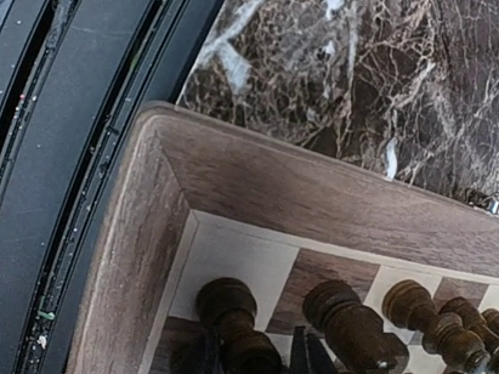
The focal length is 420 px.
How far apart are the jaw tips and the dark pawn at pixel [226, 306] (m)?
0.016 m.
